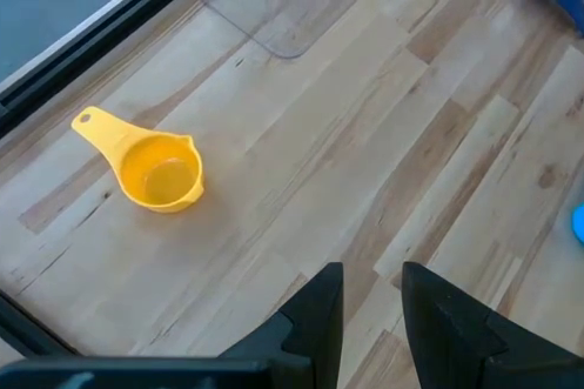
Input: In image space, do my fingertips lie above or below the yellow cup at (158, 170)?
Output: The fingertips appear below the yellow cup at (158, 170) in the camera image.
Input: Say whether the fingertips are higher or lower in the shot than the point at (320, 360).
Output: In the shot, the fingertips appear higher than the point at (320, 360).
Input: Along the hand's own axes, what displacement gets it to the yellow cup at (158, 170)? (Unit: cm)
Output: The gripper should go 19.3 centimeters to the left, 3.2 centimeters down and 27.1 centimeters forward.
